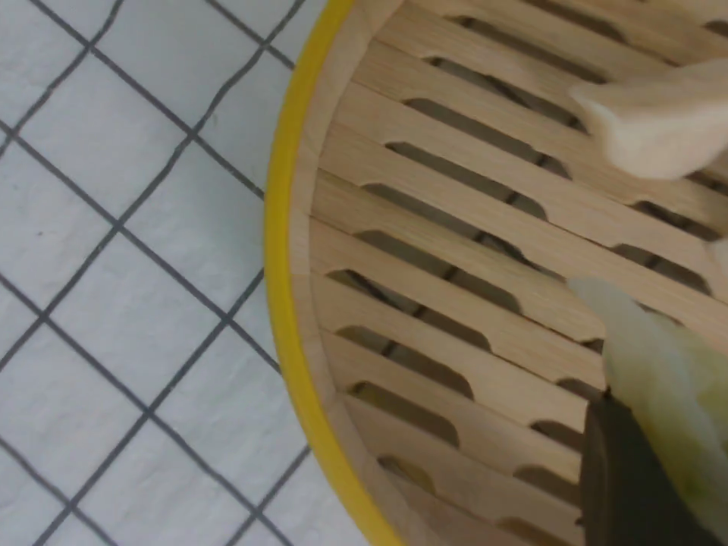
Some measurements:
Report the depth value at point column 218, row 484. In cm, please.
23.9 cm.
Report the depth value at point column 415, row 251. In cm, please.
21.4 cm.
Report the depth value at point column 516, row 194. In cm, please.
21.5 cm.
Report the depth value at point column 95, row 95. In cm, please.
26.0 cm.
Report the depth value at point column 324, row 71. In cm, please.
19.5 cm.
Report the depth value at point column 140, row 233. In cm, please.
25.2 cm.
